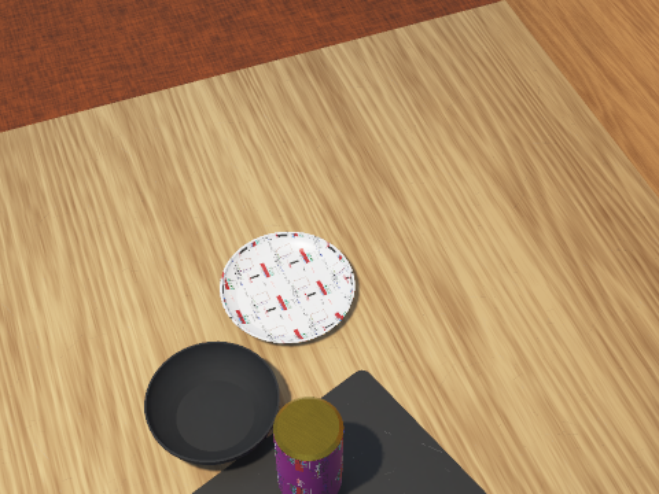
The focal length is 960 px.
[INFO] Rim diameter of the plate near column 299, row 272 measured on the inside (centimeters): 15 cm
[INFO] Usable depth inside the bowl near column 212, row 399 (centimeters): 4 cm
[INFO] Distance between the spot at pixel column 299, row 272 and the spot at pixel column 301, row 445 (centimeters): 30 cm
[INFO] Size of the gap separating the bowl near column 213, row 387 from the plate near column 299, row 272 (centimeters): 3 cm
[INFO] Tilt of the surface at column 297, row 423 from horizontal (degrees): 0 deg
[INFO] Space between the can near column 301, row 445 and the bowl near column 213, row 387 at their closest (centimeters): 2 cm
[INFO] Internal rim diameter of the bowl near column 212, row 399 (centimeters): 14 cm
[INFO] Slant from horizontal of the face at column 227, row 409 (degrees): 0 deg
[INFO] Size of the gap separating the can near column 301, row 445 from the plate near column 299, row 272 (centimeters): 12 cm
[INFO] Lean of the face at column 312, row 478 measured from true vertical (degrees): 0 deg
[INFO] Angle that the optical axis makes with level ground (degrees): 53 deg
